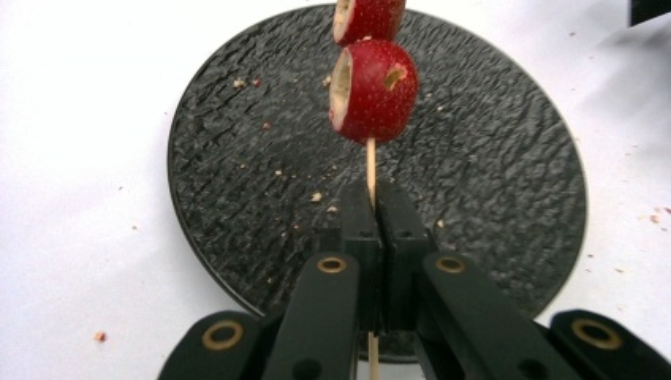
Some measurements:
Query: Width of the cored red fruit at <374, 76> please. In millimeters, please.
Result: 25 millimeters wide.
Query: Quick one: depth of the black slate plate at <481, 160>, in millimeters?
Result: 186 millimeters.
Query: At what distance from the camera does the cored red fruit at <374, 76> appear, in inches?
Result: 3.6 inches or so.
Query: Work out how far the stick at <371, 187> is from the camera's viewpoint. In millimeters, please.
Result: Roughly 102 millimeters from the viewpoint.
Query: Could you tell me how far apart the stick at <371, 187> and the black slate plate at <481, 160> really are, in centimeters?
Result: Approximately 11.0 centimeters.
